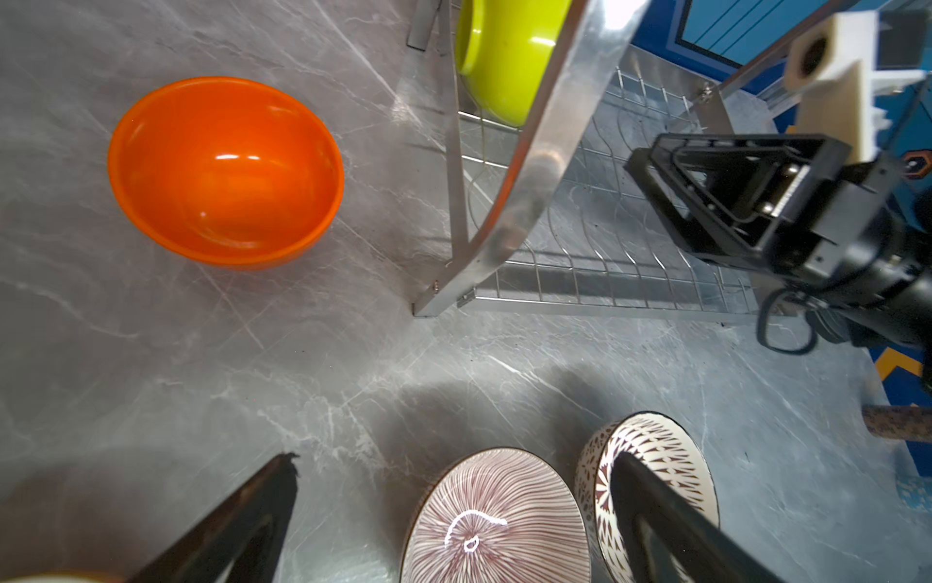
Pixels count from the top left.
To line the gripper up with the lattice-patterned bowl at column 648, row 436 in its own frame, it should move 6.0 in right and 5.0 in down.
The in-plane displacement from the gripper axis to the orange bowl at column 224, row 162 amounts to 5.8 in left and 2.3 in up.
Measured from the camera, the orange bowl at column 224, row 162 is 8.1 in away.
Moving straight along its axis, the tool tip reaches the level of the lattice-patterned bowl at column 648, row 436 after 4.6 in.
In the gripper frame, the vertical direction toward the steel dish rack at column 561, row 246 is down.
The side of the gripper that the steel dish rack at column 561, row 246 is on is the right.
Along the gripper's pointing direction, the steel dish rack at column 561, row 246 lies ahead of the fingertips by 9.8 in.
